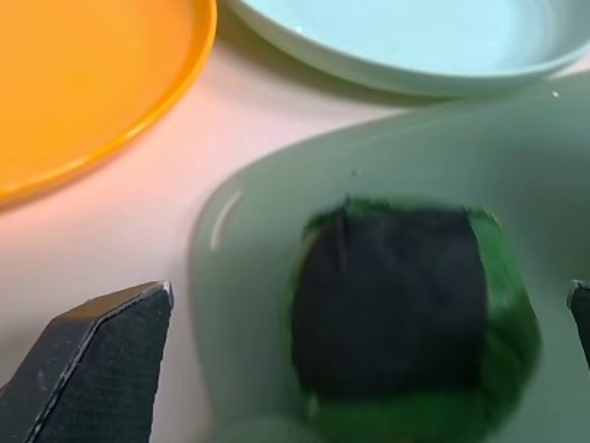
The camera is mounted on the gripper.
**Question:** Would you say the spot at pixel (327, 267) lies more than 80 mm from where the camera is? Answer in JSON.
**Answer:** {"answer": true}

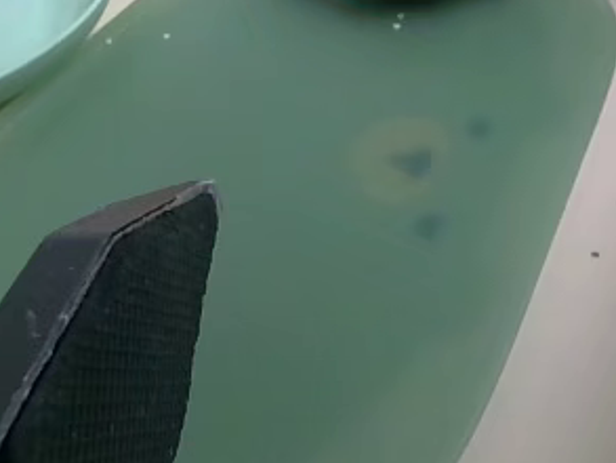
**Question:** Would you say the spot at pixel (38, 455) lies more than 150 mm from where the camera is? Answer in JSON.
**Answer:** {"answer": false}

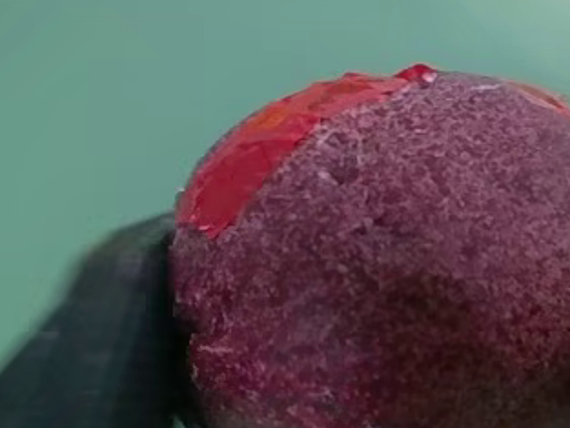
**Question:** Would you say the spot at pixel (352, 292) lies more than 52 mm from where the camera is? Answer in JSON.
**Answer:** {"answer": true}

